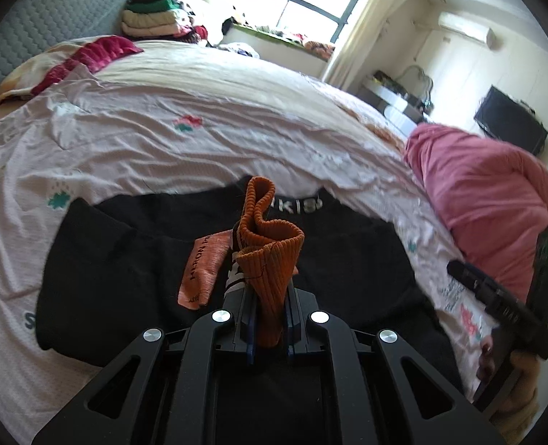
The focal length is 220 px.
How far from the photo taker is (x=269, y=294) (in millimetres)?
92

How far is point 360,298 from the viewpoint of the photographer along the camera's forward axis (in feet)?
0.817

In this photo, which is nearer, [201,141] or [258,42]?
[201,141]

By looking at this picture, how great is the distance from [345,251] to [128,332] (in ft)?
0.889

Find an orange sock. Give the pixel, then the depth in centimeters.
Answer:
[270,264], 9.1 centimeters

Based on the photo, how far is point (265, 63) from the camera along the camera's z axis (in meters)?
1.172

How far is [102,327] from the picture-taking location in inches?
4.50

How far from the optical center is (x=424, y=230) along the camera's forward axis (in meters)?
0.446

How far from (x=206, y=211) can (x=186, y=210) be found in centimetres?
2.4

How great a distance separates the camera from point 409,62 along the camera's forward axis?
2.066 m

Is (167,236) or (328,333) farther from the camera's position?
(167,236)

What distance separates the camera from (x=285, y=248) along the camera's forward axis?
92 mm

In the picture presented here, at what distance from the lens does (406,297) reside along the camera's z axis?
27.3 cm

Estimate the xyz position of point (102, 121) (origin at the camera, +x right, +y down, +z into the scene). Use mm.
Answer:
(-308, -182, 282)

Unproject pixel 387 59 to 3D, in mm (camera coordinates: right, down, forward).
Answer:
(1617, -2296, 2213)

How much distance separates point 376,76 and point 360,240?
3179mm

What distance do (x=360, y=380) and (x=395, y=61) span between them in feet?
11.989

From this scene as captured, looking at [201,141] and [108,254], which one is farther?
[201,141]
